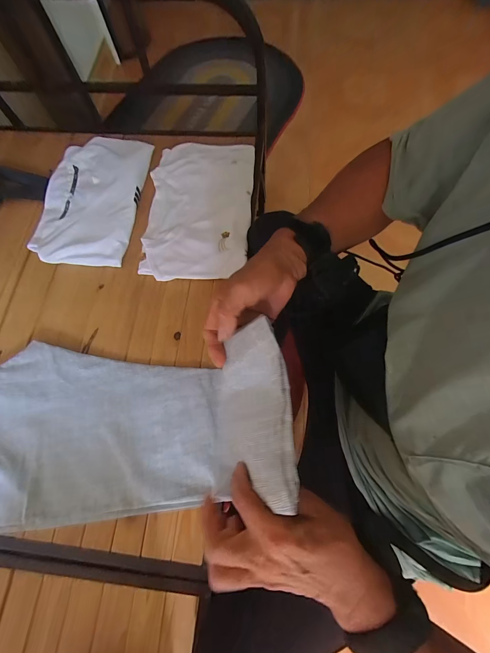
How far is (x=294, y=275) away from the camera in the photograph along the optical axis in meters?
0.333

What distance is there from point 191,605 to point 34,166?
3.454 ft

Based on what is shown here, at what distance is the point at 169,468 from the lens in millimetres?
456

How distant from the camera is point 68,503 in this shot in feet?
1.431

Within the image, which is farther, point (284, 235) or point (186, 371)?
point (186, 371)

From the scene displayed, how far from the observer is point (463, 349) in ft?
0.782

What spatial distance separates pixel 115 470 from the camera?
46.0cm

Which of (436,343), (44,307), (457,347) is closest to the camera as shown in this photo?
(457,347)

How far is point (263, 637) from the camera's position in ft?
1.194

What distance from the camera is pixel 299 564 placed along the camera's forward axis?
8.64 inches

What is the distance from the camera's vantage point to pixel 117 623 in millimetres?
394

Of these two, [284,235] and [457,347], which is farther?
[284,235]

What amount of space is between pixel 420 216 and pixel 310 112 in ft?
3.983

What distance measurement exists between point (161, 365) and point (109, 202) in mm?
404

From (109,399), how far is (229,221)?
1.416ft

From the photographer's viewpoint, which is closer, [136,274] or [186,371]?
[186,371]

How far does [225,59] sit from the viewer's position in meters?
1.313

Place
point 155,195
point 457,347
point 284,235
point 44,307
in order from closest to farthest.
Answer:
point 457,347 → point 284,235 → point 44,307 → point 155,195

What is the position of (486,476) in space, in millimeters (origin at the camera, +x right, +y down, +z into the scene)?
(184, 115, 203)

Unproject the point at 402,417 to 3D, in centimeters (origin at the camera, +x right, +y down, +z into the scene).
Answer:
(17.1, 10.0, 29.4)

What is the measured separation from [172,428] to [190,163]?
23.32 inches

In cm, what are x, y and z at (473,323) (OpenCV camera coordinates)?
(19.9, -0.2, 23.9)

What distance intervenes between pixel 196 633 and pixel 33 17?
152.1cm
